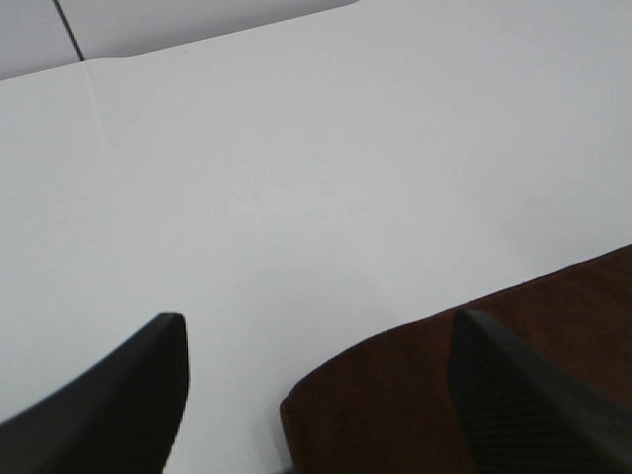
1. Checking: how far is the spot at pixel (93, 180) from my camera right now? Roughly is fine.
47 cm
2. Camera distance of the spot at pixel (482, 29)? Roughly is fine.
62 cm
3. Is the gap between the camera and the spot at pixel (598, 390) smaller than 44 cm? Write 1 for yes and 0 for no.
1
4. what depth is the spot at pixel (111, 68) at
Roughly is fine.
64 cm
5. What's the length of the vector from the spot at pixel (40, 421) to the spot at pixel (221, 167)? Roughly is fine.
40 cm
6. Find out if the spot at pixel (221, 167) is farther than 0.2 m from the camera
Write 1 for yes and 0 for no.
1
